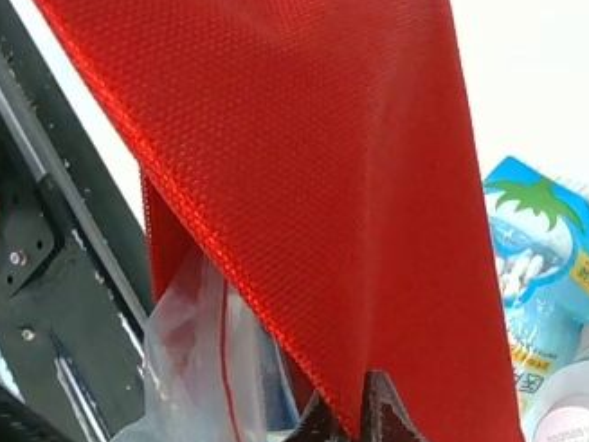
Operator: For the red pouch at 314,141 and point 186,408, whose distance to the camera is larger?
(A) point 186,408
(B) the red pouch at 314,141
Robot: A
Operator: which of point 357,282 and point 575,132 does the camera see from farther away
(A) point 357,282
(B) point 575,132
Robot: B
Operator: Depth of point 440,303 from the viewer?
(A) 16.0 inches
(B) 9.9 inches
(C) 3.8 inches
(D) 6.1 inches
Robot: D
